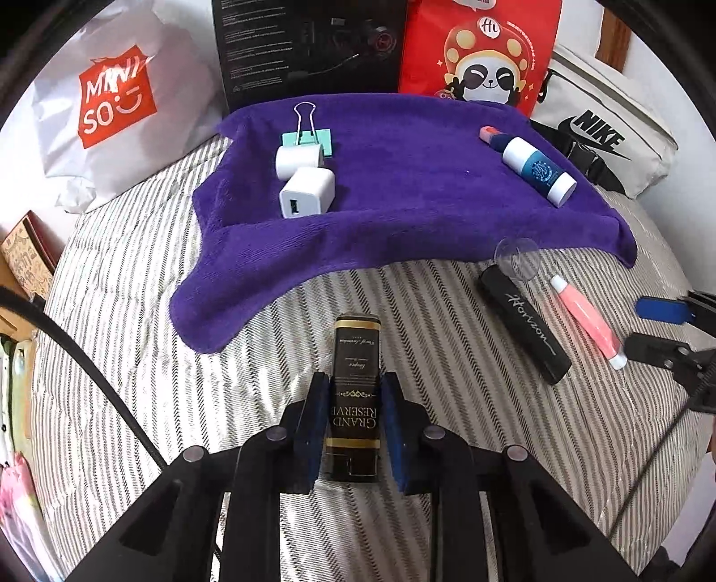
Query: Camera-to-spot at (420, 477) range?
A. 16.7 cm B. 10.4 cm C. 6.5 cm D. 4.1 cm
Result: C. 6.5 cm
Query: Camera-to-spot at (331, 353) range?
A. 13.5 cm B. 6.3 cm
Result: A. 13.5 cm
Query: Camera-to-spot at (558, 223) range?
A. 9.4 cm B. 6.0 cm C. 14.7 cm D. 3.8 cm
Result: C. 14.7 cm
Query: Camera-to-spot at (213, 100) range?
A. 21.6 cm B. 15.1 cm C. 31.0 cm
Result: A. 21.6 cm
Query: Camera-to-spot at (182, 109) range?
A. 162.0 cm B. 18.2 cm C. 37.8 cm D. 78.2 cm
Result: B. 18.2 cm
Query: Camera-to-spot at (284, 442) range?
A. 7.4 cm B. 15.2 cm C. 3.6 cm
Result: A. 7.4 cm
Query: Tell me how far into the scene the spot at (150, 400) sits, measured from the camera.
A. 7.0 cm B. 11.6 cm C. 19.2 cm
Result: B. 11.6 cm
